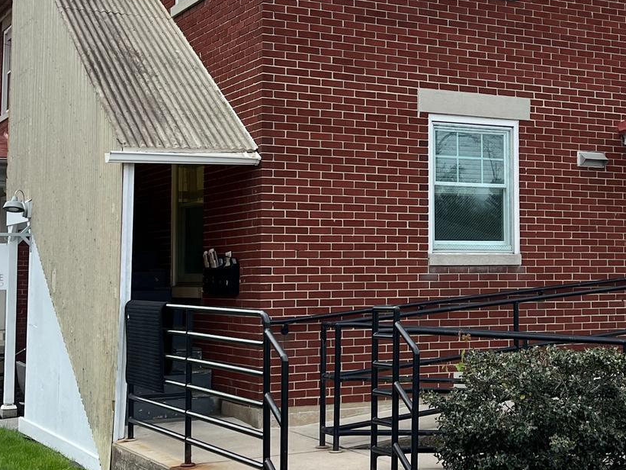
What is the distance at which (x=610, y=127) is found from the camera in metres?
11.9

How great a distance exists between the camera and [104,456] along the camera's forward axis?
982cm

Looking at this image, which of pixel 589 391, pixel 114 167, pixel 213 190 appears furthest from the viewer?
pixel 213 190

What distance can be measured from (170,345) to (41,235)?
7.58ft

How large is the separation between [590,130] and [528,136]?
2.53ft

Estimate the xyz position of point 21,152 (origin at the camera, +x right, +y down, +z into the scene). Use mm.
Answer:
(-3106, -911, 13384)

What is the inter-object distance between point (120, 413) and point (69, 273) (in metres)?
1.75

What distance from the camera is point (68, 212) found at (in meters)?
11.1

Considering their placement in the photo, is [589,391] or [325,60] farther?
[325,60]

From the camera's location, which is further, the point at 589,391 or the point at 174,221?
the point at 174,221

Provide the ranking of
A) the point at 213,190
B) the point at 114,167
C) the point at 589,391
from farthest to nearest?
the point at 213,190 > the point at 114,167 > the point at 589,391

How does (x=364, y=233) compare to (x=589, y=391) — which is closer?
(x=589, y=391)

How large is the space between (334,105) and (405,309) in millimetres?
2465

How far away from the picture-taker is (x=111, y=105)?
10.1 m

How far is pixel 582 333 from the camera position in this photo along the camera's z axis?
11.5 meters

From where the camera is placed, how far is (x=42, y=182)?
483 inches

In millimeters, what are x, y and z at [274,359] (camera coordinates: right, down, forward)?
(-303, 1036, 10186)

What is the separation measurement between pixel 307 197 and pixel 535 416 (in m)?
3.69

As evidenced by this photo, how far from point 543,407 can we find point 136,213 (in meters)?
6.99

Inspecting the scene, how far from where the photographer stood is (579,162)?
11688 mm

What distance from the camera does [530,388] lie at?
7.64m

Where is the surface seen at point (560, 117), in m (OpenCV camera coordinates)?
(2.46, -1.17, 11.63)

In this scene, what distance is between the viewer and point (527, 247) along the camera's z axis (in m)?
11.4
